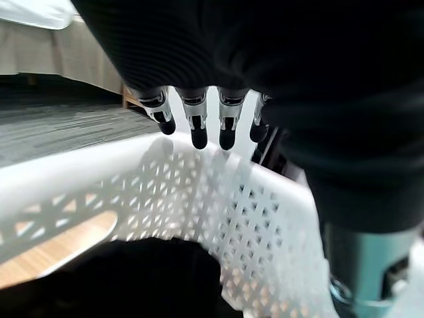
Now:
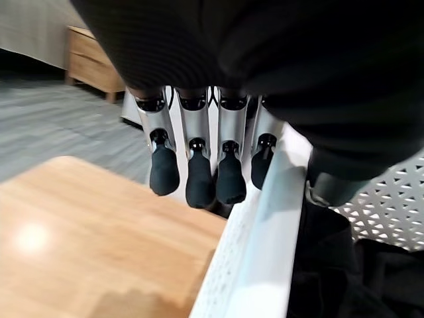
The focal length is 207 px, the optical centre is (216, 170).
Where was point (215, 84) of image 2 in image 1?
on the gripper
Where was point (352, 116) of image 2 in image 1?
on the gripper
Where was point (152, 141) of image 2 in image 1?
moved
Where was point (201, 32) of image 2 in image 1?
on the gripper
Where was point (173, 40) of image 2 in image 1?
on the gripper
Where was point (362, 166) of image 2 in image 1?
on the gripper
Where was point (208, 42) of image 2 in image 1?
on the gripper
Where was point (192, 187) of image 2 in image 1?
moved
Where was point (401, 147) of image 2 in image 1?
on the gripper
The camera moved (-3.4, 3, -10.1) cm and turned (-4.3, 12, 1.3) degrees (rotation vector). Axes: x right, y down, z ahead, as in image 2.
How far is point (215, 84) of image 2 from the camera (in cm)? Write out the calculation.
Match in image 1: it moves with the camera, so can't triangulate
Depth ≈ 8.5 cm
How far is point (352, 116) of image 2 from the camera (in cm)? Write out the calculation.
Match in image 1: it moves with the camera, so can't triangulate
Depth ≈ 5.9 cm
